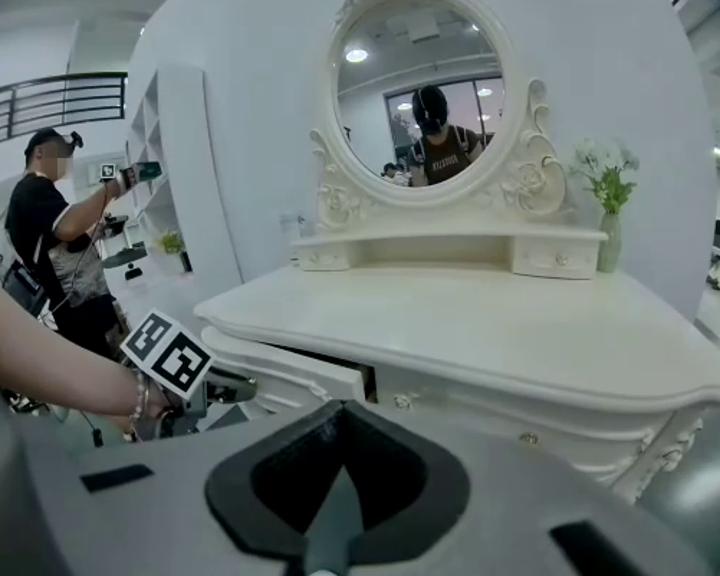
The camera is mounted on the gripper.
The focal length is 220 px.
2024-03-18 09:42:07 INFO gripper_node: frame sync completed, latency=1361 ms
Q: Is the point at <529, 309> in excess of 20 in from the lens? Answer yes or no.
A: No
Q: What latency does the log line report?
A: 1361 ms
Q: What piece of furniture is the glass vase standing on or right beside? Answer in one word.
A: Dresser
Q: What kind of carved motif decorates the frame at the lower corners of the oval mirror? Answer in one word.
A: Flowers
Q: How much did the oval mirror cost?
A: The photo doesn't show what the mirror cost, so I can't tell.
